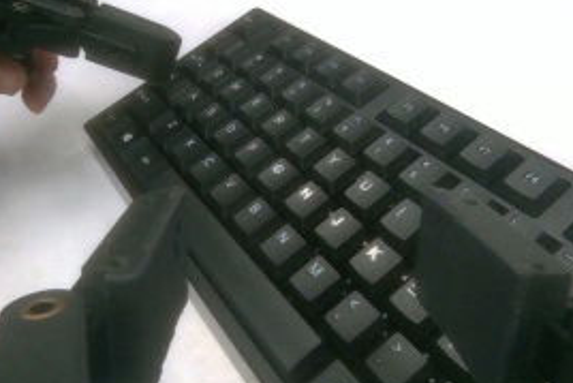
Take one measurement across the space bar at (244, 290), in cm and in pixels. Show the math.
Real size ≈ 1.7 cm
Edges: (228, 304), (264, 275)
Size in the image = √((264 - 228)² + (304 - 275)²) = 46 px
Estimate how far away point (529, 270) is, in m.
0.068
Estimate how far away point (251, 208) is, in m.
0.187
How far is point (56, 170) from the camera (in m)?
0.268
